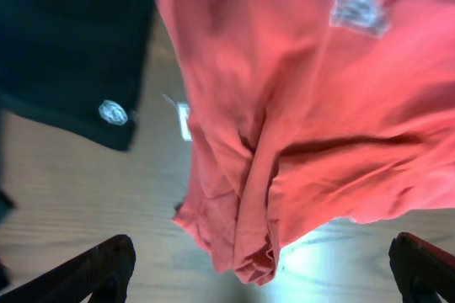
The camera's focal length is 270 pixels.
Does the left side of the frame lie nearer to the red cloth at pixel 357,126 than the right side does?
No
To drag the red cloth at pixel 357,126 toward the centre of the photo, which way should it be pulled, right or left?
Left
